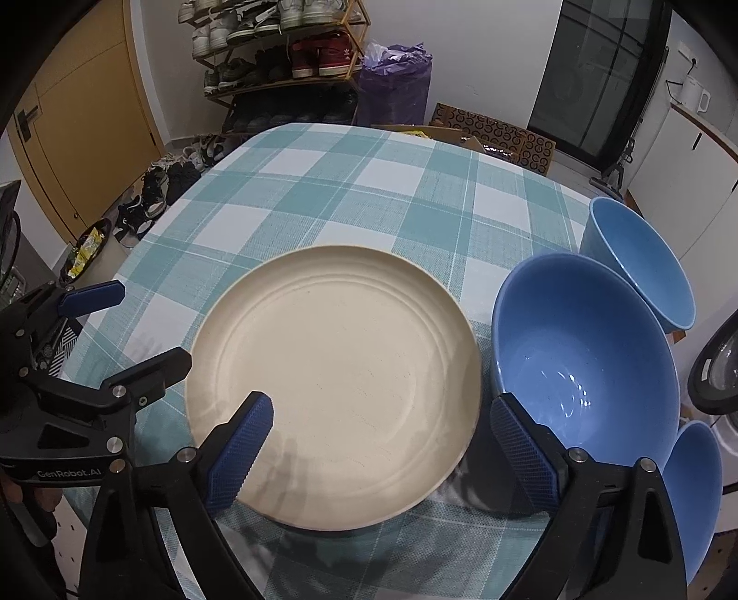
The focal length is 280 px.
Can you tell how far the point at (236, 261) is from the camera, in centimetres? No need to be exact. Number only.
26

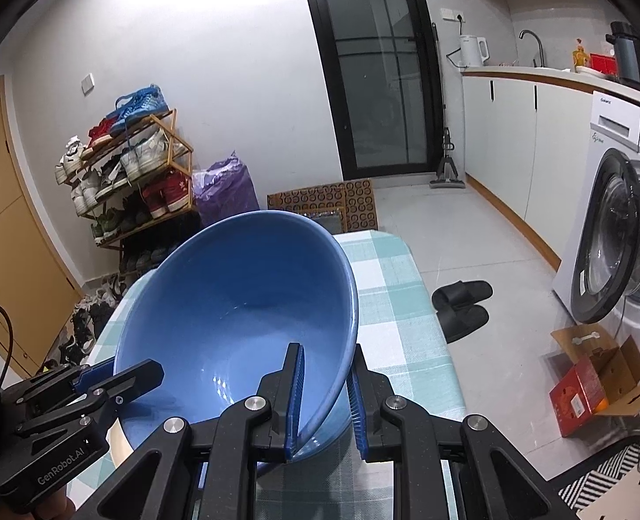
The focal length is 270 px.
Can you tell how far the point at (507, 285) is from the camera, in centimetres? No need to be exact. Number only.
93

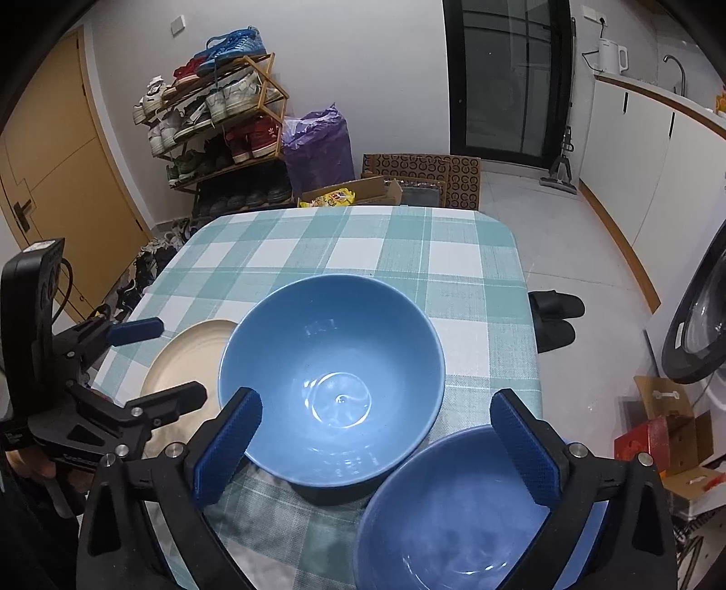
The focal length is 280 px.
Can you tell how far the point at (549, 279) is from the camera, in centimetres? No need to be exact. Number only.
94

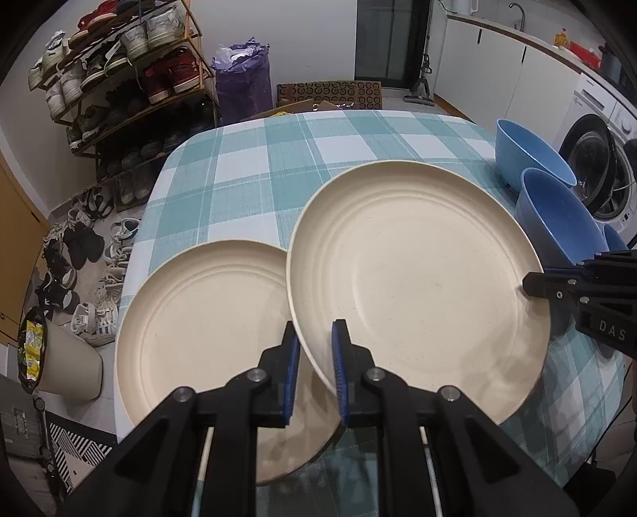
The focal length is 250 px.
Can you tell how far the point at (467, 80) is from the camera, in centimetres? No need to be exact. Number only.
110

